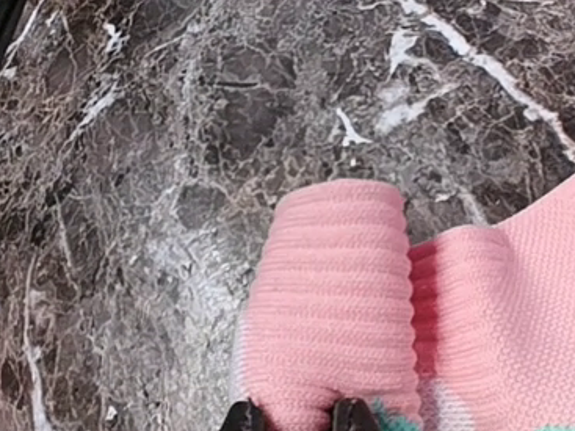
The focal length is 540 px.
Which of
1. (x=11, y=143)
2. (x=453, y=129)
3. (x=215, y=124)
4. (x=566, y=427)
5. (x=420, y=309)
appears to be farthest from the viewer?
(x=11, y=143)

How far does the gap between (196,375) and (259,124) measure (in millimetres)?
81

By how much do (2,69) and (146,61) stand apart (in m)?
0.114

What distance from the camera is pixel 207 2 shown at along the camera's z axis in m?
0.220

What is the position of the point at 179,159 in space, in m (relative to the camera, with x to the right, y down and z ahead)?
(-0.036, -0.019, 0.176)

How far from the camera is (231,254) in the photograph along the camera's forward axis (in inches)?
5.90

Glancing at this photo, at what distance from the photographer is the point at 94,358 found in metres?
0.148

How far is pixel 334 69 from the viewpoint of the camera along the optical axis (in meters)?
0.172

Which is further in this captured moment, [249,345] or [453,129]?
[453,129]

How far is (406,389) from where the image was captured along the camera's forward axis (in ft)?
0.317

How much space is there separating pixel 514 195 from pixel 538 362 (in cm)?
4.7

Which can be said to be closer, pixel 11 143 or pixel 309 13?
pixel 309 13

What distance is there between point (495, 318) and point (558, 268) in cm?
2.0

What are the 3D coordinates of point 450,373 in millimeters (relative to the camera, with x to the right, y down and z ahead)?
(33, 33, 104)

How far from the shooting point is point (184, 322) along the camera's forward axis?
144mm

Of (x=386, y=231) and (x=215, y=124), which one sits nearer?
(x=386, y=231)

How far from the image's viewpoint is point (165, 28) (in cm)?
22.1

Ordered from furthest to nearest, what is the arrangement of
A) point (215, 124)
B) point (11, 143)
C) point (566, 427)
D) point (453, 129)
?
point (11, 143) → point (215, 124) → point (453, 129) → point (566, 427)

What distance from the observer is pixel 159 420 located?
13.2cm

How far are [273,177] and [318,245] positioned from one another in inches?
2.10

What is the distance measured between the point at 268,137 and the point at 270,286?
0.070 meters

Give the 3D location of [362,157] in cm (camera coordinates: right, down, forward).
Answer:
(2.1, -1.6, 15.1)

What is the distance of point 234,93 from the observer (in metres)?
0.183
